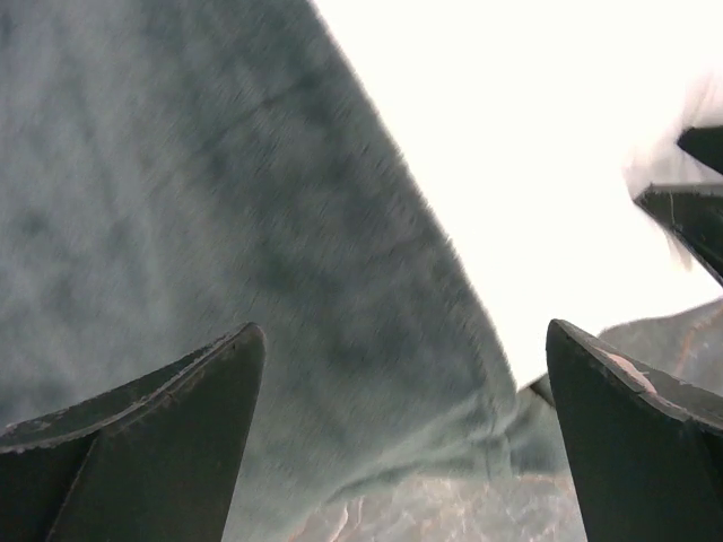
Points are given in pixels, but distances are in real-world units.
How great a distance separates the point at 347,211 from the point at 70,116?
121mm

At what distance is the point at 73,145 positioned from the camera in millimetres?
209

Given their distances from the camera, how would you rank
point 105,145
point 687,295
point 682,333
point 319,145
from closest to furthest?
point 319,145 < point 105,145 < point 687,295 < point 682,333

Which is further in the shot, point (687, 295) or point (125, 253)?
point (687, 295)

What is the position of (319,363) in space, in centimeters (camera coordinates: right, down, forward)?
(-1.5, 3.5, 18.7)

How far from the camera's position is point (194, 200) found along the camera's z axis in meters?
0.190

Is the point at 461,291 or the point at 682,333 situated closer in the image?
the point at 461,291

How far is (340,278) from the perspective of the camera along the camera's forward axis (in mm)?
184

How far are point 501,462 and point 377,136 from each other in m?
0.187

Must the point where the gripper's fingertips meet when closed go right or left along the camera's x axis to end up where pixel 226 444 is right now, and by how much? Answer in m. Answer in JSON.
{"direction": "left", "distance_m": 0.046}

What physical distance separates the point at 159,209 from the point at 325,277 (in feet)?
0.234

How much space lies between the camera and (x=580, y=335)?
123 mm

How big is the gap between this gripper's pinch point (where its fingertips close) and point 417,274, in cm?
4.3

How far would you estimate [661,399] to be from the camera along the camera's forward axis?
82mm

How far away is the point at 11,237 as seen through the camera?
0.227 metres

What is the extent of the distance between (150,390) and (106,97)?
0.147 m

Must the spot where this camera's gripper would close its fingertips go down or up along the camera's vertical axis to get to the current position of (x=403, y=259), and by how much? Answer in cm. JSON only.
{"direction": "up", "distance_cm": 2.4}

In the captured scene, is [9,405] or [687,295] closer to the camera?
[9,405]

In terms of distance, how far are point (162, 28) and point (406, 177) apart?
104 millimetres

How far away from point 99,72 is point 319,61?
8.9 cm

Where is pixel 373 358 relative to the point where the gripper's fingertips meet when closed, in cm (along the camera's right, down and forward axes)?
(-0.8, 1.5, 4.0)

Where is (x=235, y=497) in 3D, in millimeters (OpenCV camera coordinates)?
(-48, 87, 192)

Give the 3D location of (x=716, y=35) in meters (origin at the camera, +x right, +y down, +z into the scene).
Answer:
(0.224, -0.149, 0.285)

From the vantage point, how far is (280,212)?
0.182 m

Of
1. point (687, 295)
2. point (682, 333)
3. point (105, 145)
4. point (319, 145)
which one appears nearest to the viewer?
point (319, 145)

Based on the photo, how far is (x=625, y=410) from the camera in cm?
9.0

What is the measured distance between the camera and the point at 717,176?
0.296 meters
